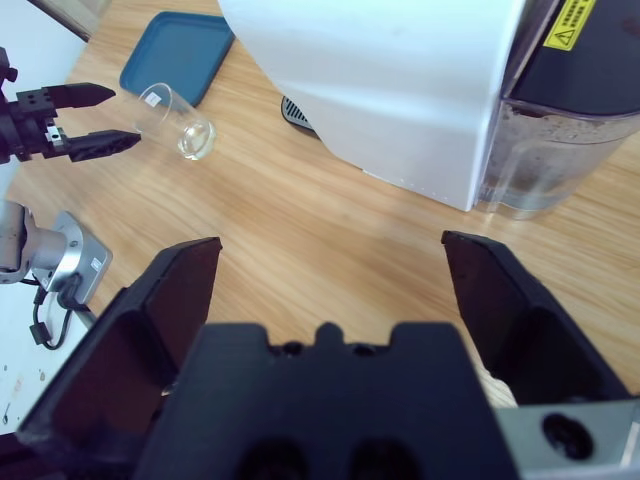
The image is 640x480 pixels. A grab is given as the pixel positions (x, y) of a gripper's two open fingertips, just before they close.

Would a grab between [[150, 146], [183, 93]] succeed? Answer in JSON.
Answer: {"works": true}

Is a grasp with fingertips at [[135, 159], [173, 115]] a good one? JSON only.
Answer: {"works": false, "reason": "finger_hits_object"}

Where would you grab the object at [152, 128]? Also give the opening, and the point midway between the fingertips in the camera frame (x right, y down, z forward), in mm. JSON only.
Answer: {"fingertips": [[159, 148], [183, 92]], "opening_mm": 88, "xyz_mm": [-222, -189, 420]}

